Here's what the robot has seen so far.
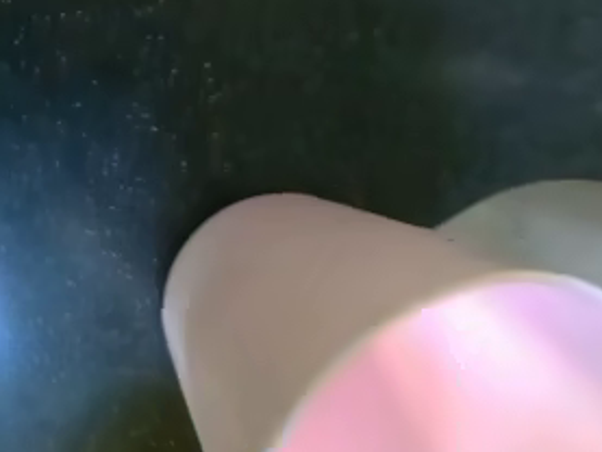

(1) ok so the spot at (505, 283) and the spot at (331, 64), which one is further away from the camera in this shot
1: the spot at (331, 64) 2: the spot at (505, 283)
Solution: 1
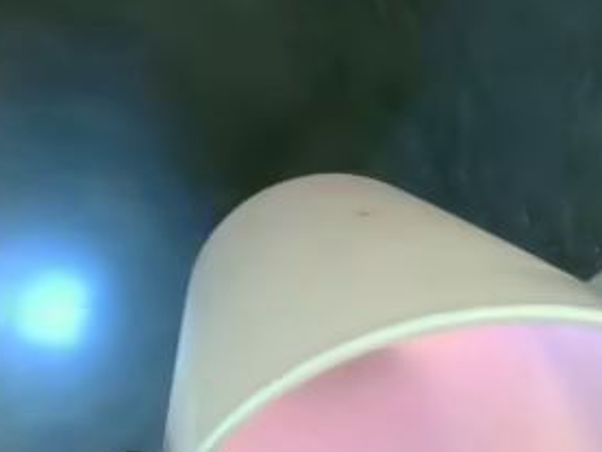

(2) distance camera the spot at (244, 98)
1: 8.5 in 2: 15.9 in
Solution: 1
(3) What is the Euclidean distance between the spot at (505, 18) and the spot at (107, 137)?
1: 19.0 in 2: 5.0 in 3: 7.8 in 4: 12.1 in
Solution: 2
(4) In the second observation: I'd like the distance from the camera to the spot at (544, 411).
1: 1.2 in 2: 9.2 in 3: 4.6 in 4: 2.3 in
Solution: 3
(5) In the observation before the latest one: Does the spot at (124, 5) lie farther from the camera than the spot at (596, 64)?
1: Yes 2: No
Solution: 2
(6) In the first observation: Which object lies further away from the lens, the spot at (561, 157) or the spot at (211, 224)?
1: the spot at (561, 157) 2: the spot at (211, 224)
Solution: 1
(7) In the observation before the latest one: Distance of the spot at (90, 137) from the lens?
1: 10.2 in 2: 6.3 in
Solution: 2
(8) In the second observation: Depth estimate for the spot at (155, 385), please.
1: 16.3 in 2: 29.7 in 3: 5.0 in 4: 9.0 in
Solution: 4
